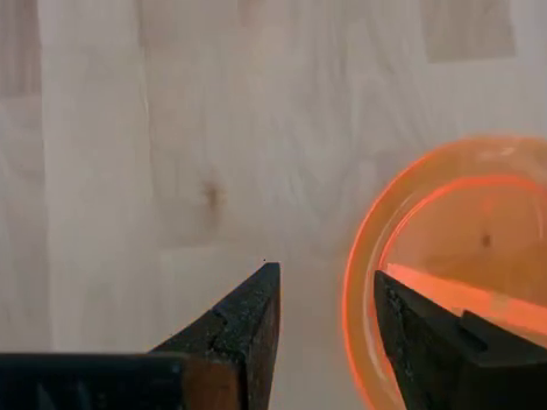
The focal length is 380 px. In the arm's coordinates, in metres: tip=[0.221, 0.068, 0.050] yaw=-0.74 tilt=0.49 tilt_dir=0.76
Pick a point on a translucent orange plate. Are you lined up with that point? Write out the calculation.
Translucent orange plate: at (508, 228)
Going straight down, the gripper lands at: (302, 272)
Gap right in the image: about 0.099 m
Gap up in the image: about 0.020 m
Image right, in the arm's axes = (cos(yaw), sin(yaw)) = (cos(-0.74), sin(-0.74)) = (0.738, -0.674)
Image up, in the arm's axes = (-sin(yaw), cos(yaw)) = (0.674, 0.738)
Move = gap right * image right + gap up * image up = 0.099 * (0.738, -0.674) + 0.020 * (0.674, 0.738) = (0.087, -0.052) m
Goal = tip + move = (0.221, 0.068) + (0.087, -0.052) = (0.308, 0.016) m
Length of the move = sqrt(0.087^2 + (-0.052)^2) = 0.101 m
Lined up (within 0.02 m)? 0.101 >= 0.02, so no
